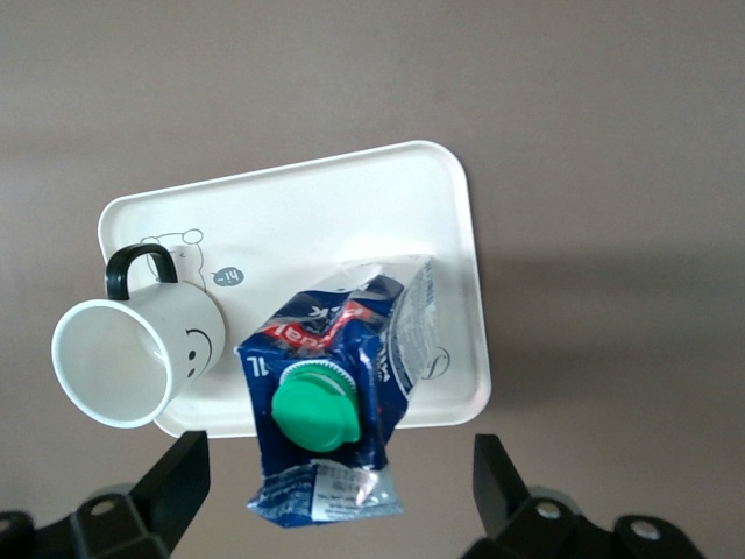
The arm nudges the cup directly toward the green cap @ <314, 402>. In which image direction does the cup move, left or right?
Right.
Which direction would be a mistaken instruction for sliding from the green cap @ <314, 402> over to the cup in this image, right or left?
Right.
Under the rule 'ignore the cup unless it is the farther of it and the green cap @ <314, 402> from the lens', is the cup ignored?
No.
